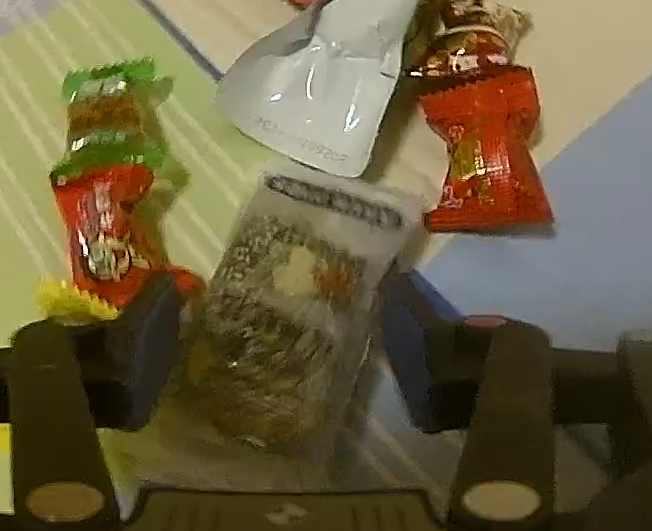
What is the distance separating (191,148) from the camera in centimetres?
21.1

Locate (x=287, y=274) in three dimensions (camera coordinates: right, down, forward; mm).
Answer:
(-8, 2, 160)

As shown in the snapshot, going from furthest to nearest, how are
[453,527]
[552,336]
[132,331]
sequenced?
[552,336]
[132,331]
[453,527]

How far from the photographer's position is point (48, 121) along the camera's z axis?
21.3 centimetres

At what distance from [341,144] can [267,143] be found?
0.02 meters

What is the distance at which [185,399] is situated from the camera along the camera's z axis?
0.16 metres

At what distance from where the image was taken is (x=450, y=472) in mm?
173

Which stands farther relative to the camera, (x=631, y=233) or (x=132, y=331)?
(x=631, y=233)

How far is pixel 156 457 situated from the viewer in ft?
0.55

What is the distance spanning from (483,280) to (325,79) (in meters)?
0.07

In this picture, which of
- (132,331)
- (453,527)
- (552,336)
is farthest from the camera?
(552,336)

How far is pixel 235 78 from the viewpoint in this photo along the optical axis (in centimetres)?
20.4

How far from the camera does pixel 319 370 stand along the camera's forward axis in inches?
6.25

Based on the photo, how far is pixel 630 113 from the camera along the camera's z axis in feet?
0.72

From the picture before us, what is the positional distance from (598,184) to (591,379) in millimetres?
126

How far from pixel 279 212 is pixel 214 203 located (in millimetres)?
45

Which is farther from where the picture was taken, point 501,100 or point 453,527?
point 501,100

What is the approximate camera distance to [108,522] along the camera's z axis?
0.06m

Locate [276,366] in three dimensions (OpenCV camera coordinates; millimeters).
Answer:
(-10, 22, 159)

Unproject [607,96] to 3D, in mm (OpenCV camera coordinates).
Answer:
(90, -51, 223)

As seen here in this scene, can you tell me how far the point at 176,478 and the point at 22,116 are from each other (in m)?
0.12

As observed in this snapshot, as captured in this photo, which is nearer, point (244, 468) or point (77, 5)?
point (244, 468)

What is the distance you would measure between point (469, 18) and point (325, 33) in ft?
0.15
